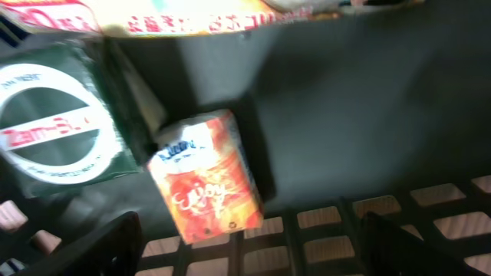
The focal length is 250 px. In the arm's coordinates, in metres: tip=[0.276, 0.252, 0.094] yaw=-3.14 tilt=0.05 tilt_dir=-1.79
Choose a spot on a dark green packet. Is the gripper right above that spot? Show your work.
Dark green packet: at (77, 142)
Going straight down, the gripper lands at: (244, 158)
Offset right in the picture ~ -0.075 m
Offset up in the picture ~ 0.022 m
Picture right, in the arm's axes = (cos(yaw), sin(yaw)) = (cos(-3.14), sin(-3.14)) = (-1.000, -0.002)
Picture up, in the arm's axes = (-sin(yaw), cos(yaw)) = (0.002, -1.000)
Move = offset right * picture right + offset up * picture up = -0.075 * (-1.000, -0.002) + 0.022 * (0.002, -1.000) = (0.075, -0.022) m
New position = tip + move = (0.276, 0.252) + (0.075, -0.022) = (0.351, 0.230) m
Length of the move = sqrt(0.075**2 + (-0.022)**2) = 0.078 m
Lined up (within 0.02 m)? 0.078 >= 0.02, so no
